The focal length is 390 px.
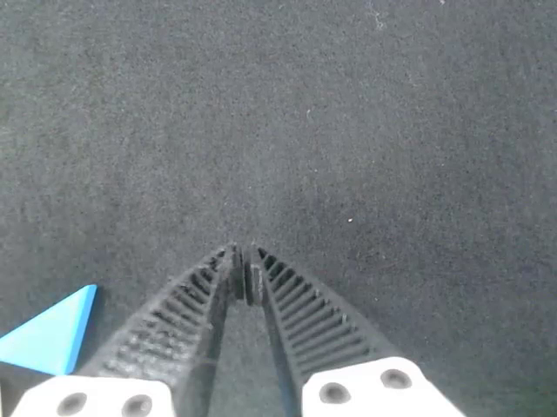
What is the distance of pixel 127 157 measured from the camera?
0.528 feet

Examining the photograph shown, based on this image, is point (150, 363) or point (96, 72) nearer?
point (150, 363)

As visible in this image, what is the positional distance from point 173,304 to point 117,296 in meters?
0.07

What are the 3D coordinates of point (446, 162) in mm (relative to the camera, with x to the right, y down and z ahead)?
(68, -16, 155)

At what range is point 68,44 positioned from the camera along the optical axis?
6.56 inches

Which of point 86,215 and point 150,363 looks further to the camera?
point 86,215

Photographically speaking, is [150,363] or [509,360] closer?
[150,363]

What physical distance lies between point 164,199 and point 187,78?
0.05 m

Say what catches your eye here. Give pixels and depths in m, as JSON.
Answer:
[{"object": "light blue triangle", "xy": [52, 334], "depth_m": 0.148}]

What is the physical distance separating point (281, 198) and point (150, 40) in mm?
86

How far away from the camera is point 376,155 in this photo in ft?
0.51

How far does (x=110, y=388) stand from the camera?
7.3cm

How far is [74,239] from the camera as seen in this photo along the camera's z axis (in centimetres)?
15.9

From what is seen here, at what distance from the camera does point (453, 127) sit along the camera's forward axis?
0.513ft

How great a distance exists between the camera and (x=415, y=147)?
15.6cm

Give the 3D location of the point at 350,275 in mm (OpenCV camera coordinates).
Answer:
(30, 28, 153)

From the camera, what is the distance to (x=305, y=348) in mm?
85

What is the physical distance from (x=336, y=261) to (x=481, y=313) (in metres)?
0.06
